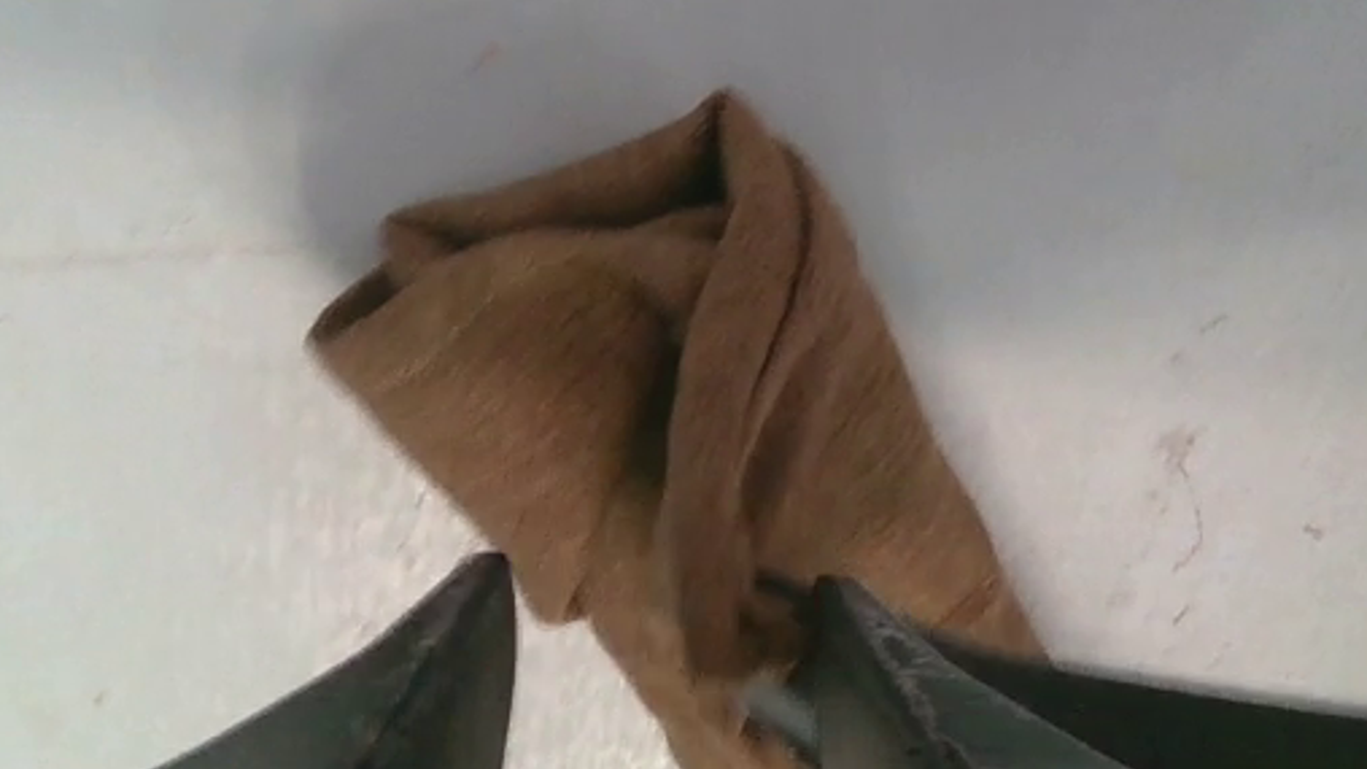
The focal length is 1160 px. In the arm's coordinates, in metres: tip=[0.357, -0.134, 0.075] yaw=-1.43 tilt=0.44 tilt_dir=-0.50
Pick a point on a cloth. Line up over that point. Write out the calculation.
Cloth: pixel (610, 346)
Spot straight below the gripper: (657, 599)
Offset right in the picture ≈ 0.001 m
Offset up in the picture ≈ 0.025 m
Picture right, in the arm's axes = (cos(yaw), sin(yaw)) = (cos(-1.43), sin(-1.43)) = (0.140, -0.990)
Picture up, in the arm's axes = (-sin(yaw), cos(yaw)) = (0.990, 0.140)
Move = offset right × picture right + offset up × picture up = 0.001 × (0.140, -0.990) + 0.025 × (0.990, 0.140) = (0.025, 0.003) m
New position = tip + move = (0.357, -0.134) + (0.025, 0.003) = (0.382, -0.131) m
Length of the move = √(0.025² + 0.003²) = 0.025 m
Lined up already (within 0.02 m)? 0.025 ≥ 0.02, so no
